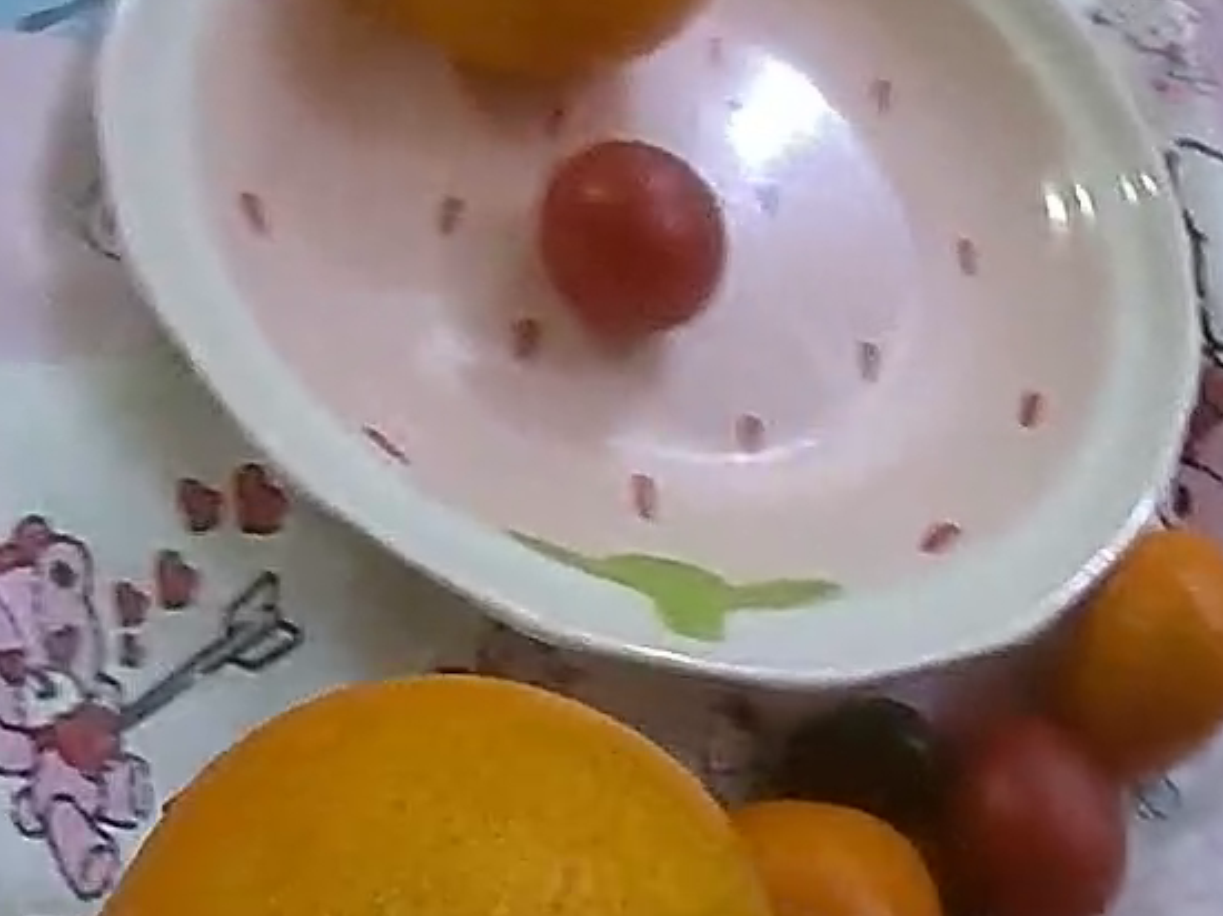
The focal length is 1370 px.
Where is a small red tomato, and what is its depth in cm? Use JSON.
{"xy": [632, 225], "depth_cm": 21.0}
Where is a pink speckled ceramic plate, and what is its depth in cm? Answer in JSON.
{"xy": [917, 414], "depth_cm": 23.3}
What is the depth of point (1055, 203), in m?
0.24
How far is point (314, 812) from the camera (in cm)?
9.5
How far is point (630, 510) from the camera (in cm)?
21.5
